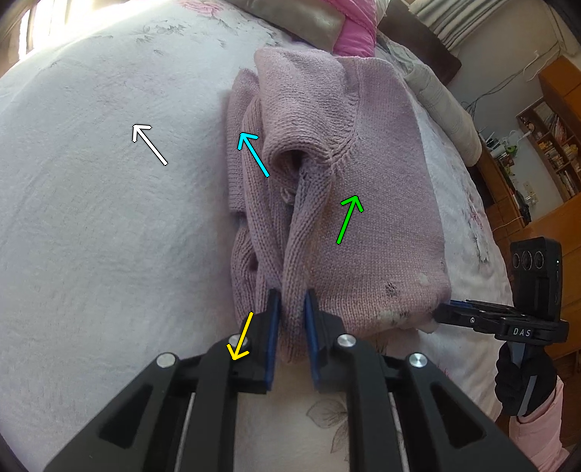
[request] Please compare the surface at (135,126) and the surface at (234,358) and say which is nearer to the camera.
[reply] the surface at (234,358)
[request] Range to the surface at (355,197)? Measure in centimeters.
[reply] 15.0 centimeters
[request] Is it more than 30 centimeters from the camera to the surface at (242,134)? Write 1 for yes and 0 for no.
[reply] 0
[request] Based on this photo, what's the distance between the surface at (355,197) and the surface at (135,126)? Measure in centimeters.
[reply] 16.1 centimeters
